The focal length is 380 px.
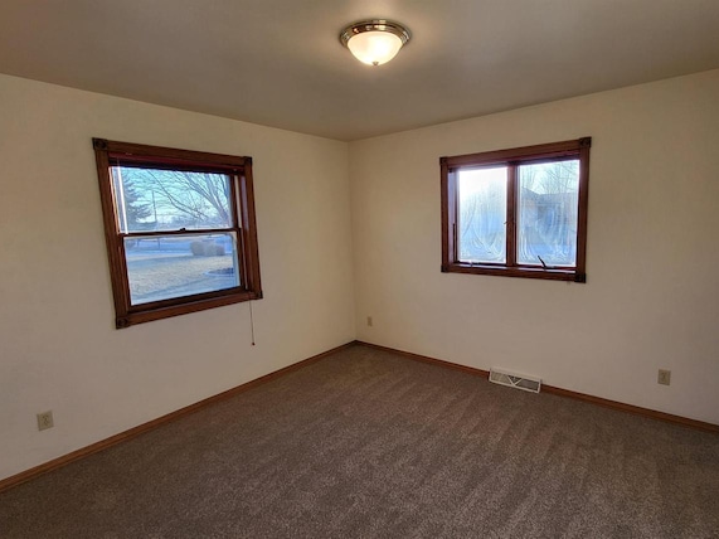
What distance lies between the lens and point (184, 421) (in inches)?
117

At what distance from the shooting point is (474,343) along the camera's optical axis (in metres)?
3.61

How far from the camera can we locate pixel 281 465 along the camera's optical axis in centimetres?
239

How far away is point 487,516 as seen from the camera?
74.5 inches

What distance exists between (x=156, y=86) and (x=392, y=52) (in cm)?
157

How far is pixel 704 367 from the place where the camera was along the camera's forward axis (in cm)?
252

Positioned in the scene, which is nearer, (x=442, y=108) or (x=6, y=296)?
(x=6, y=296)

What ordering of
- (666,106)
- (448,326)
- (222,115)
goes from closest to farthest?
(666,106) < (222,115) < (448,326)

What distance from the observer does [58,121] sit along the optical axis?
2404 mm

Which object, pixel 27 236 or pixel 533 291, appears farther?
pixel 533 291

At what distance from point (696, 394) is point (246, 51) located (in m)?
3.58

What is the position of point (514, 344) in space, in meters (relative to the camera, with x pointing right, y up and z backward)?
(1.39, -0.67, -3.36)

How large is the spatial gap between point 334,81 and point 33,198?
196 centimetres

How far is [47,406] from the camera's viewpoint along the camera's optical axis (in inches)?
95.8

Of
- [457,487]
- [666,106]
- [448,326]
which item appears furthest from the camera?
[448,326]

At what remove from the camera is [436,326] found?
3.88 meters

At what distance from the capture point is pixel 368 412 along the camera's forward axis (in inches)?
118

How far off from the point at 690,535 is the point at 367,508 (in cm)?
152

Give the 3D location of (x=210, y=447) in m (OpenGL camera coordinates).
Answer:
(-1.00, -1.21, -2.60)

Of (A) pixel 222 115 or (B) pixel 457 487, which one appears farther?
(A) pixel 222 115

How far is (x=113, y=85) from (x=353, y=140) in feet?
7.73

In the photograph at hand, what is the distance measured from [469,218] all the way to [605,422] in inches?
77.5

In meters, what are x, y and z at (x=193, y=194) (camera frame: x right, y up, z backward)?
(-1.36, 0.61, -3.15)
